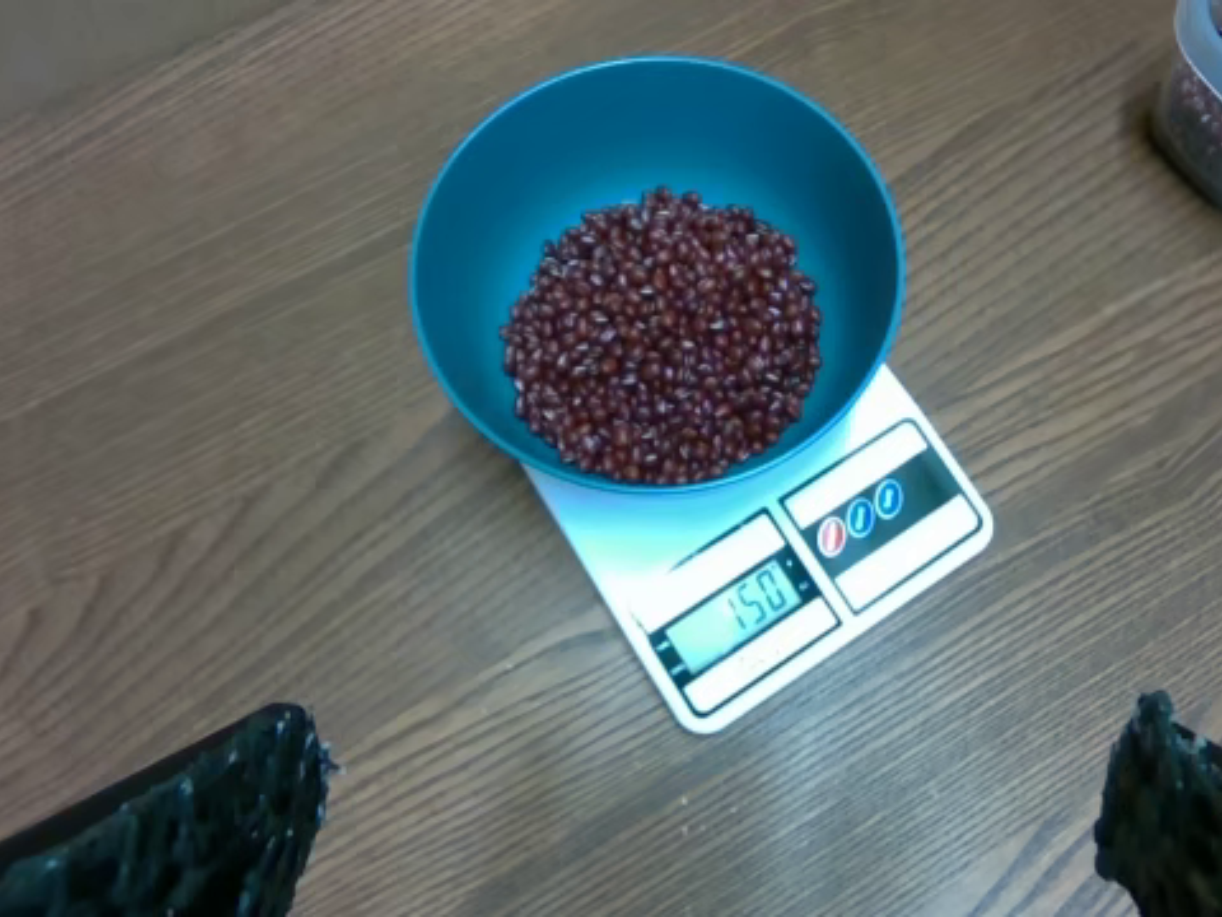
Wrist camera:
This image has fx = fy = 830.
Operator: Which direction on screen, down or up, brings the white scale @ [889, 510] to the beans? Format: JSON
Robot: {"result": "up"}
Operator: I'm trying to figure out the layout here. Is the white scale @ [889, 510] on the left or the right of the blue bowl @ [482, 230] in the photo? Format: JSON
Robot: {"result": "right"}
Operator: Compared with the beans, is the white scale @ [889, 510] on the right or the left in the picture? Format: JSON
Robot: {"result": "right"}
